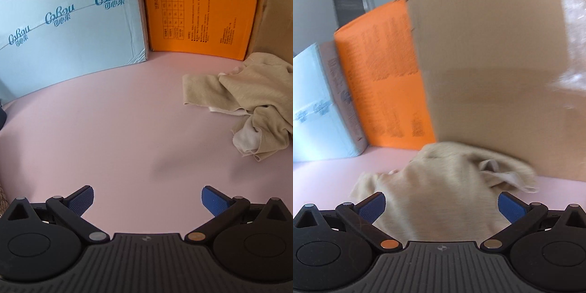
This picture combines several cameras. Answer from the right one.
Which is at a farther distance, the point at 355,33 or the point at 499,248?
the point at 355,33

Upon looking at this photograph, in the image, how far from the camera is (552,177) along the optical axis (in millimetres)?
215

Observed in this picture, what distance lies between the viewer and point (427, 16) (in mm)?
170

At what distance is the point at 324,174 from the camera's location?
1.159 feet

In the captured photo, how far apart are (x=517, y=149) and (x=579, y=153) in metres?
0.09

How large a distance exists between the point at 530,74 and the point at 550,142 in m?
0.09

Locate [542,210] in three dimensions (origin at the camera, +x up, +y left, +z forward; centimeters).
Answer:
(-3.4, -5.5, 7.7)

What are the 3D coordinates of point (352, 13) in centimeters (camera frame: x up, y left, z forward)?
(238.4, 155.9, 215.3)

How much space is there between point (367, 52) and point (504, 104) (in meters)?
0.25

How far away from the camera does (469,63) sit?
18.2 centimetres

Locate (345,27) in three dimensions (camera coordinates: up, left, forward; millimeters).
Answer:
(234, 185, 245)

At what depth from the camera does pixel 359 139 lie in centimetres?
38.1

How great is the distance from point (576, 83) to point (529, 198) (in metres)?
0.16

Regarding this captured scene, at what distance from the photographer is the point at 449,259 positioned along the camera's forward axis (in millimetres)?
48

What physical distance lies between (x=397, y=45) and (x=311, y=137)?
32.1cm

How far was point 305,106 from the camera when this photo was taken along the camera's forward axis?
1.016ft

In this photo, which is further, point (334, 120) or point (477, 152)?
point (334, 120)

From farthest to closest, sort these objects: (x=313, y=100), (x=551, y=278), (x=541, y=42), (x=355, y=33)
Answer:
(x=313, y=100) > (x=355, y=33) > (x=541, y=42) > (x=551, y=278)

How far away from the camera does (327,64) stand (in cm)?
26.9

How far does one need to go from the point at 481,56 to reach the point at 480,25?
3.7 centimetres

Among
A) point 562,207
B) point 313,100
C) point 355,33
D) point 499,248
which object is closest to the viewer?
point 499,248

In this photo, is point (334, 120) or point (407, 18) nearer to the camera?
point (407, 18)

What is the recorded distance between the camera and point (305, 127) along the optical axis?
0.34 metres
